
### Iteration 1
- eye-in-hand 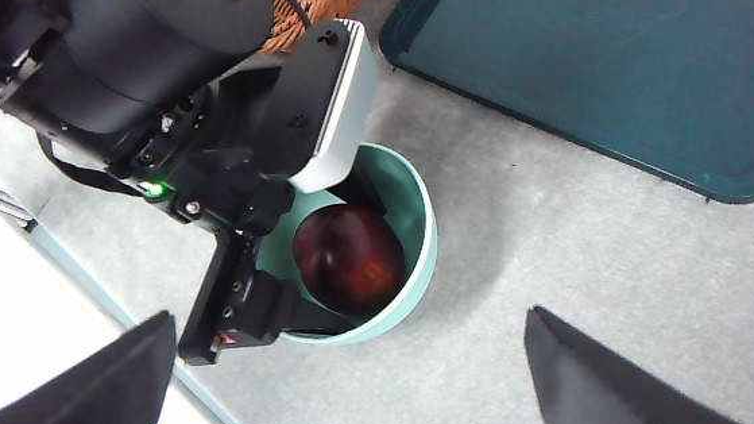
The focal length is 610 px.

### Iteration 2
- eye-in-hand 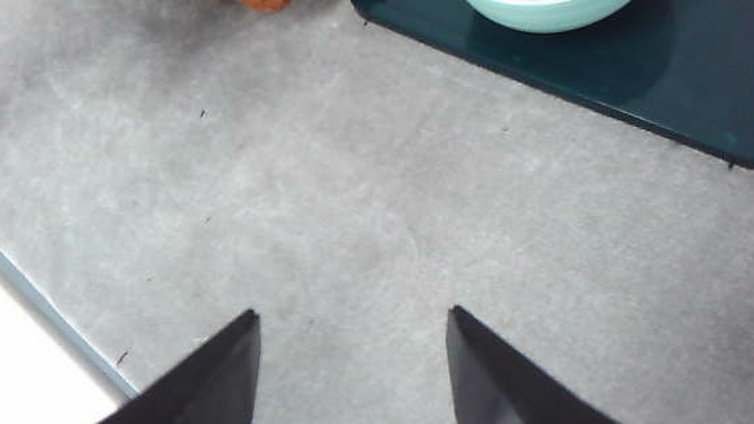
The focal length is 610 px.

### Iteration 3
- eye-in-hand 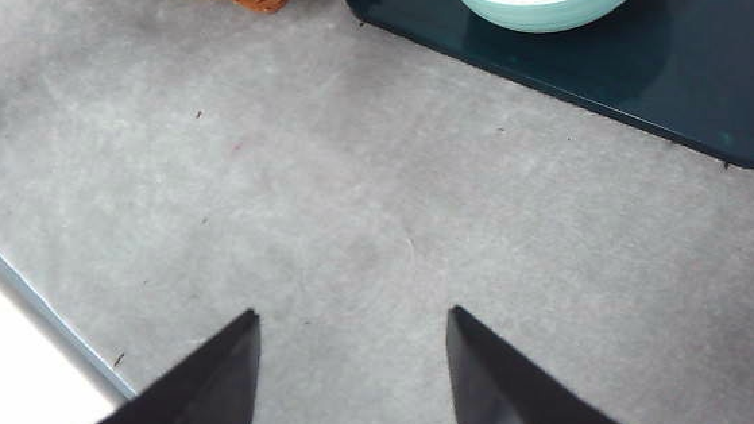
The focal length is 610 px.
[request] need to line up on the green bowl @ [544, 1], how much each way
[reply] right: 9 cm, up: 5 cm
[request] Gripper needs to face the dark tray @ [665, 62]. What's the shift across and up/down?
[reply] right: 15 cm, up: 2 cm
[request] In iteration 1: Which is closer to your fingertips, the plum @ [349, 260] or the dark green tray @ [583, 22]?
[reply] the plum
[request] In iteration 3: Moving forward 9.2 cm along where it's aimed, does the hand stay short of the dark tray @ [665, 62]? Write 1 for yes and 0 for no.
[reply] 1
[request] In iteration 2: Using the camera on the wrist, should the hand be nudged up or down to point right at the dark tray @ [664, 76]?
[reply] up
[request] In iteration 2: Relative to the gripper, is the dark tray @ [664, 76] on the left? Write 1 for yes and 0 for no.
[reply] 0
